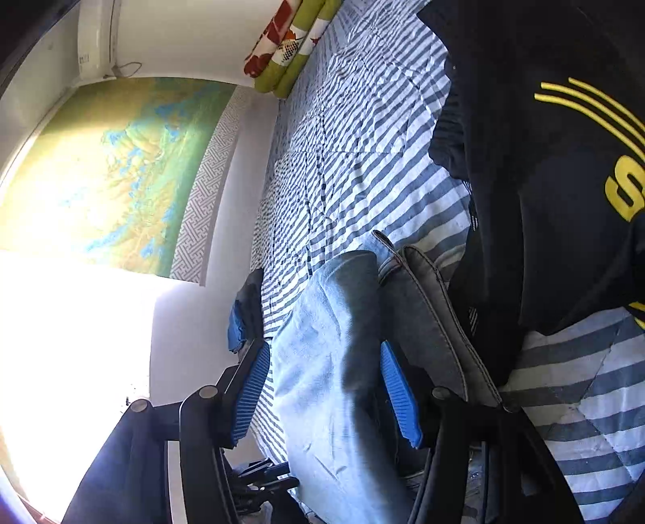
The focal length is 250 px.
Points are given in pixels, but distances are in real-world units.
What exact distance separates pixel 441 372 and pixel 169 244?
1.062 meters

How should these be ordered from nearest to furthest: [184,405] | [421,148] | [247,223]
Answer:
1. [184,405]
2. [421,148]
3. [247,223]

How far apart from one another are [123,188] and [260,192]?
70.6 cm

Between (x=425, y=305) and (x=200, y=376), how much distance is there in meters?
0.942

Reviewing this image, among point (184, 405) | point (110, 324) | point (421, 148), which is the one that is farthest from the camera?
point (110, 324)

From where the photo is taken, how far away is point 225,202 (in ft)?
3.430

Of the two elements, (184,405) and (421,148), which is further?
(421,148)

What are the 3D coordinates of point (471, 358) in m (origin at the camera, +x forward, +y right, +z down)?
(0.104, 0.074, 0.040)

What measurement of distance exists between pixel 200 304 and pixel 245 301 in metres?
0.288

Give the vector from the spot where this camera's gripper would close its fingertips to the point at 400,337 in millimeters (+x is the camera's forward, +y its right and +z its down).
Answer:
(22, 48, 1)

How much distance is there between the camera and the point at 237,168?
1114 millimetres

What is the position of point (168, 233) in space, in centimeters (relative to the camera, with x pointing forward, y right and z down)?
(89.8, -65.2, -19.0)

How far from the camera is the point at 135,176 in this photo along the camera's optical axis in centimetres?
87.8

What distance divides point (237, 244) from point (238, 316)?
0.417 m

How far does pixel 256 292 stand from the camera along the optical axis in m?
0.758

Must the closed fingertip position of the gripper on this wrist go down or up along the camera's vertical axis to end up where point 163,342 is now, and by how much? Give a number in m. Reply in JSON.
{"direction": "down", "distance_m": 0.207}

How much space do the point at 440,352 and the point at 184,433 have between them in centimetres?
12.4

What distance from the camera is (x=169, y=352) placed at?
0.796 metres

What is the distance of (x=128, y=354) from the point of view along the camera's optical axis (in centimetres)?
74.6

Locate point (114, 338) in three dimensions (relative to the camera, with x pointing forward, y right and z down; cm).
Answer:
(72.9, -84.9, 24.5)

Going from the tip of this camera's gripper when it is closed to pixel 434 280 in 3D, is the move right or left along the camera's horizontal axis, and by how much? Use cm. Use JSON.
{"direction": "right", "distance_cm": 6.5}

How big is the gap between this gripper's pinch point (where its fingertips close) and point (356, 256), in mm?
60

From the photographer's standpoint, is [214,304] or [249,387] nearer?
[249,387]

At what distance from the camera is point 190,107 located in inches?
42.58

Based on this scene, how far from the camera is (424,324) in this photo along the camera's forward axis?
135mm

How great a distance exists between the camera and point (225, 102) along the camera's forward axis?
1187 millimetres
